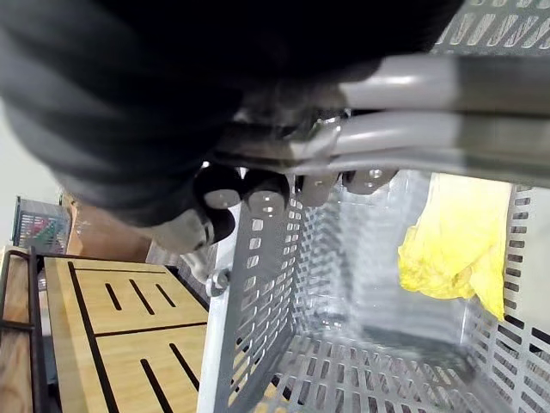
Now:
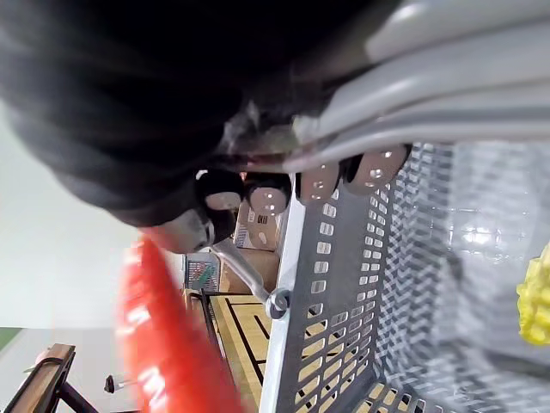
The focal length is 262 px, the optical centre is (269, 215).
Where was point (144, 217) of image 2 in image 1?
on the gripper
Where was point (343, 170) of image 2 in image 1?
on the gripper
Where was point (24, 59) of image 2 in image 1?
on the gripper
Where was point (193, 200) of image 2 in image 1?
on the gripper
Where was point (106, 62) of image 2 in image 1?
on the gripper
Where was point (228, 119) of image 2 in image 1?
on the gripper
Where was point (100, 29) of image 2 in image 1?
on the gripper
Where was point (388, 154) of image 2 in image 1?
on the gripper
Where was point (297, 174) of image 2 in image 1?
on the gripper
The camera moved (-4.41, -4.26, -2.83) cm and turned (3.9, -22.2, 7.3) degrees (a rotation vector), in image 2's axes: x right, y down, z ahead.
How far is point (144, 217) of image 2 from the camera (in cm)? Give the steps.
In image 1: it moves with the camera, so can't triangulate
Depth ~ 7.2 cm
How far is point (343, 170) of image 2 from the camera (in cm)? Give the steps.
In image 1: it moves with the camera, so can't triangulate
Depth ~ 8.9 cm
